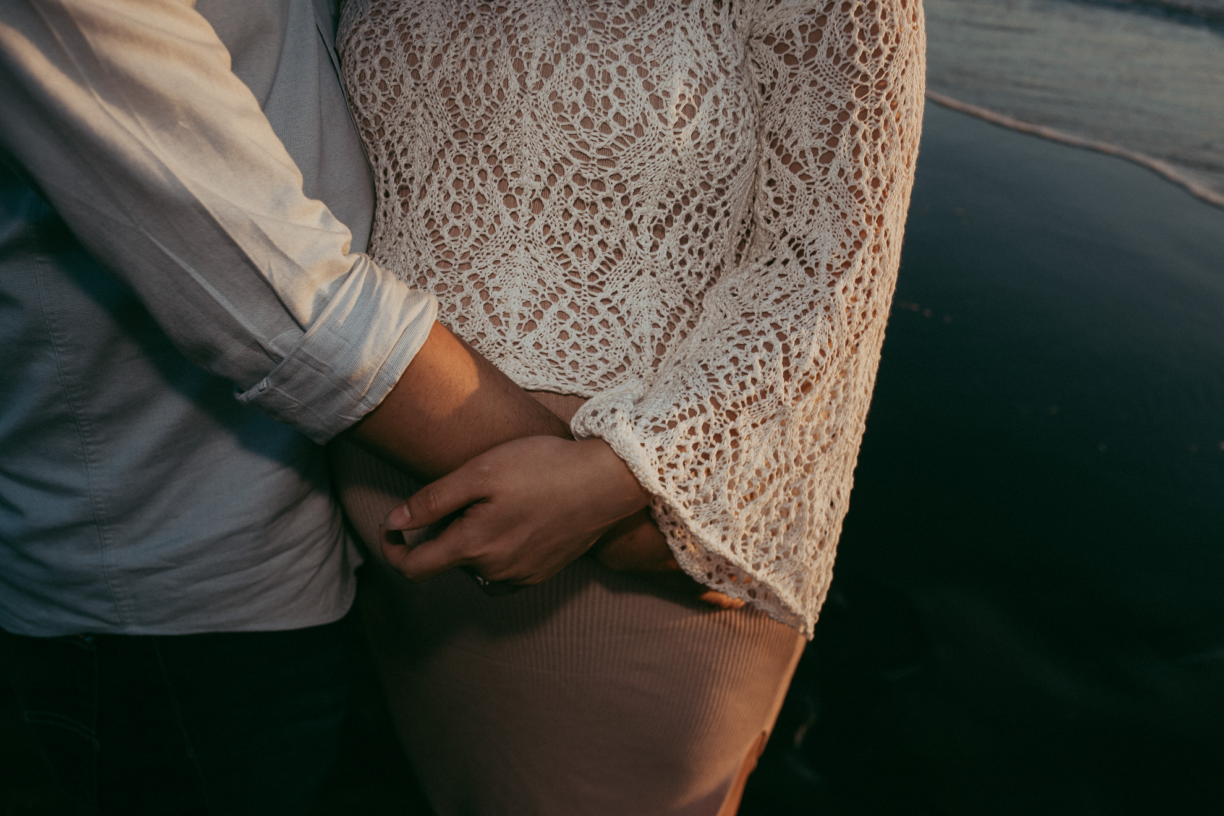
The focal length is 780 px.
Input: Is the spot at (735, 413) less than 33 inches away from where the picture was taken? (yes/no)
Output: Yes.
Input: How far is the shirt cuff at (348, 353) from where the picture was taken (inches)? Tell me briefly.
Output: Approximately 19.6 inches.
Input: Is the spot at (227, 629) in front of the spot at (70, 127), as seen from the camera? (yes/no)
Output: No.
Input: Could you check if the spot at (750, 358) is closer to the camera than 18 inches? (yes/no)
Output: No.
